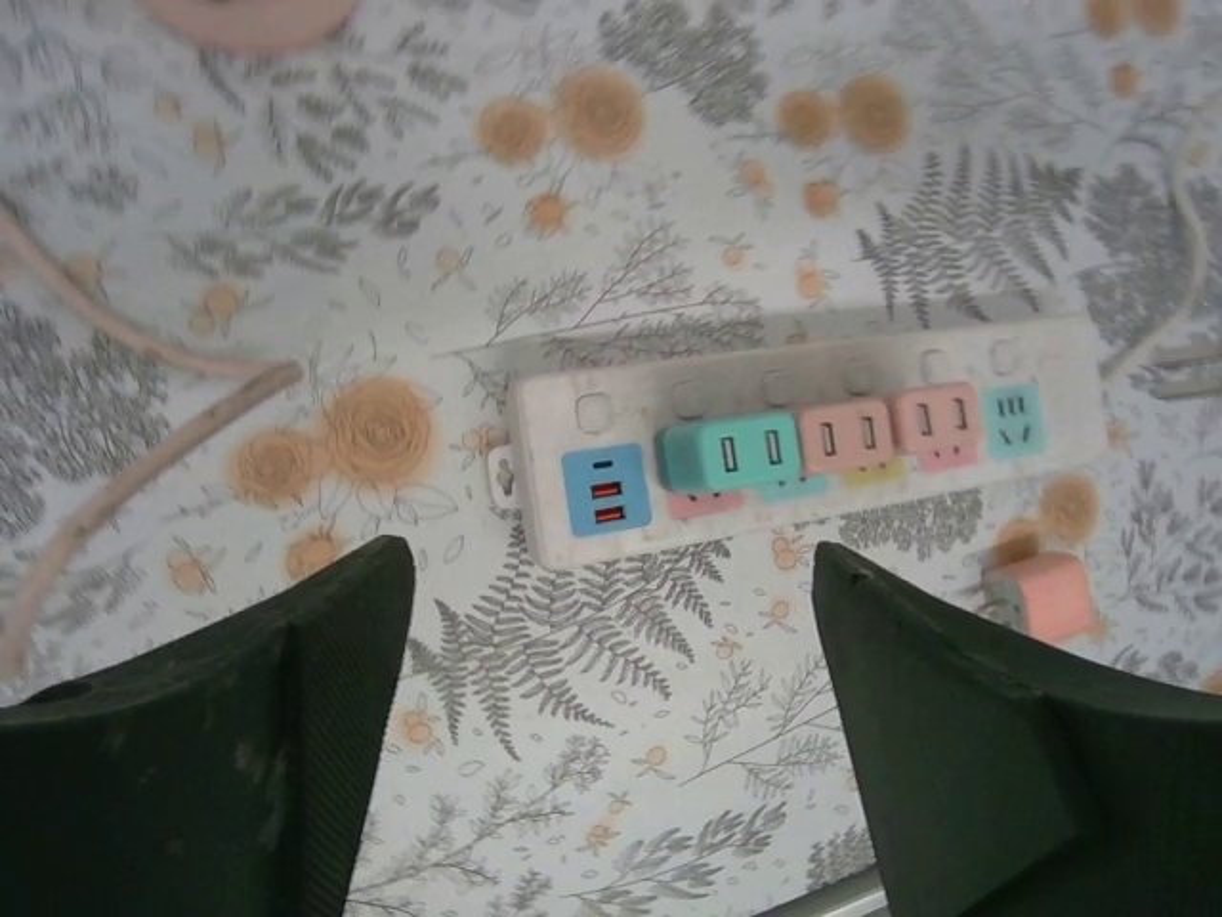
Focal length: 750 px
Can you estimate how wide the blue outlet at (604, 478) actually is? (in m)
I'd estimate 0.03 meters.
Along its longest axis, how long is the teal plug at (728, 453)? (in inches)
About 2 inches.
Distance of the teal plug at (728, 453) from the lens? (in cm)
About 27 centimeters.
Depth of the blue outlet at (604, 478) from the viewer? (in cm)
I'd say 30 centimeters.
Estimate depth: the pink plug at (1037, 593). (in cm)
I'd estimate 37 centimeters.
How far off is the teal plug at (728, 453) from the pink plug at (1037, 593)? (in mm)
About 211 millimeters apart.
